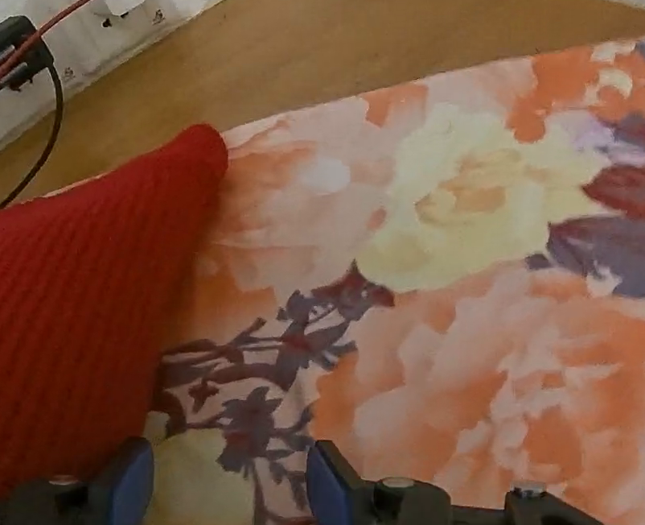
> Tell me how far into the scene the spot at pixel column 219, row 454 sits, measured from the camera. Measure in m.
It's 0.185 m away.
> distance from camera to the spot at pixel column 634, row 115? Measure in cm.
Its depth is about 24.6 cm.
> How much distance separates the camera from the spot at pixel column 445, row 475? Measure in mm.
It's about 160 mm away.
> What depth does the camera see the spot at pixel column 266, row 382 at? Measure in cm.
20.0 cm, roughly.
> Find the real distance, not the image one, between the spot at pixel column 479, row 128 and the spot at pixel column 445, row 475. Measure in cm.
Around 16.1 cm.
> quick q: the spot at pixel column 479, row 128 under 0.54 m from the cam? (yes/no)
yes
